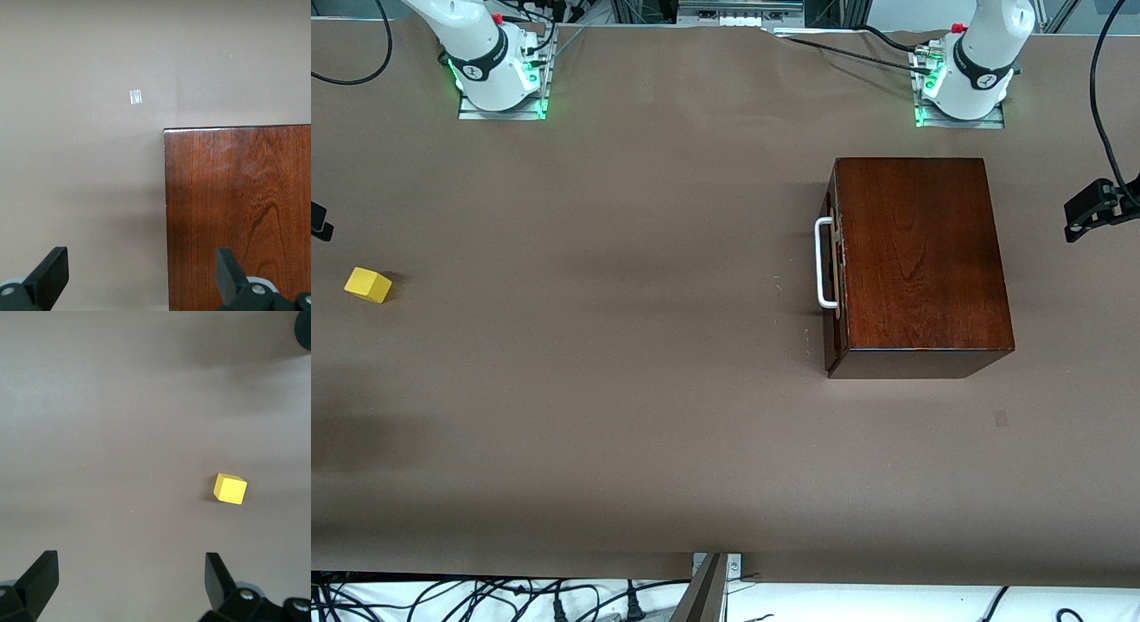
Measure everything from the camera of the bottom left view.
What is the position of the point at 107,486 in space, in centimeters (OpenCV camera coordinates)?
(-10.9, 4.5, 56.6)

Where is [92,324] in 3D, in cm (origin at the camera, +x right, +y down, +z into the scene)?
(-12.7, -28.5, 49.7)

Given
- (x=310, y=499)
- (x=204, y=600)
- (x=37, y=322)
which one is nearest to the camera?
(x=37, y=322)

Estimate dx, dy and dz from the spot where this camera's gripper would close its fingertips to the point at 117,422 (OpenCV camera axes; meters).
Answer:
(-0.067, -0.155, 0.373)

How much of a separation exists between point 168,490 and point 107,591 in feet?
1.008

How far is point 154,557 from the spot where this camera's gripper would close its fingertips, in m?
0.467

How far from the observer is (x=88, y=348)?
506 millimetres

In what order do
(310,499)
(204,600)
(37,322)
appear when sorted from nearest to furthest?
(37,322)
(310,499)
(204,600)

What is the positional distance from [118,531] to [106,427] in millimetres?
242

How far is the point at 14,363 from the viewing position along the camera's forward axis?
0.511 m

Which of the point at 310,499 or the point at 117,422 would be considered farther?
the point at 310,499

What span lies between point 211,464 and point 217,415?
10.7 centimetres

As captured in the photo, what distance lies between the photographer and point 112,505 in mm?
575

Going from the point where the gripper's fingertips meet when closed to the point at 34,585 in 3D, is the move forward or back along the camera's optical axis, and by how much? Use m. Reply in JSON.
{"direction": "back", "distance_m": 0.046}

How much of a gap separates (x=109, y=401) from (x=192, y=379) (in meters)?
0.179

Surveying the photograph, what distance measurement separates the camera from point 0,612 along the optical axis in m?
0.094

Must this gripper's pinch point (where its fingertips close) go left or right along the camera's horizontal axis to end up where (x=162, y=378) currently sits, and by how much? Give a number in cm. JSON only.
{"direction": "right", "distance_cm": 2.8}

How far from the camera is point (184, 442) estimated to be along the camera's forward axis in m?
0.546

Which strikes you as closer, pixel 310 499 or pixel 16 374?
pixel 16 374

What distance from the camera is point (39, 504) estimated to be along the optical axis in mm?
576

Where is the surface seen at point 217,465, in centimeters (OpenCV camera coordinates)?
(13.8, -0.1, 55.7)

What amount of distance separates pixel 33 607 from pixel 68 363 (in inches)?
19.59

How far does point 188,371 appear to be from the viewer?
20.30 inches

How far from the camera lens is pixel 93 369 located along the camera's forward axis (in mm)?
514

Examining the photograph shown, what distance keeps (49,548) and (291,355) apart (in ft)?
2.251

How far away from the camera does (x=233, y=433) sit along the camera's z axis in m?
0.542

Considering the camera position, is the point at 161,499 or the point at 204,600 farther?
the point at 204,600
